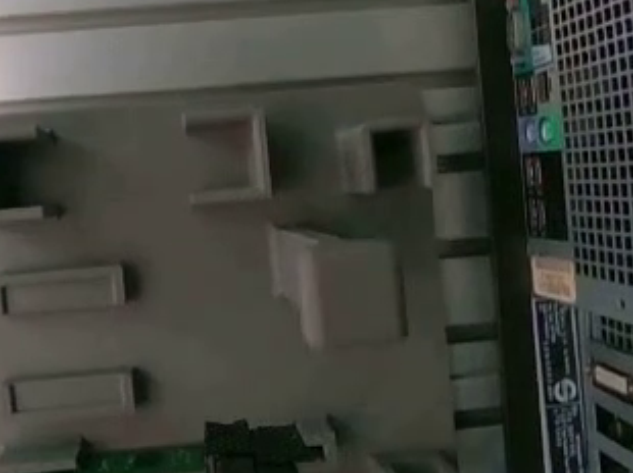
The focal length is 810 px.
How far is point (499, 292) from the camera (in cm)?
36.0
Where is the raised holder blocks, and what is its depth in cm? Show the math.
Position in the image: (339, 284)
Endpoints: (331, 236), (341, 346)
Apparent size = sqrt((341 - 331)^2 + (346 - 236)^2) = 110 px
Real size ≈ 3.1 cm
Depth = focal length * real size / apparent size = 810 * 3.1 / 110 = 22.8 cm
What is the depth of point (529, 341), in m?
0.359
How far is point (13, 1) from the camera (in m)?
0.376
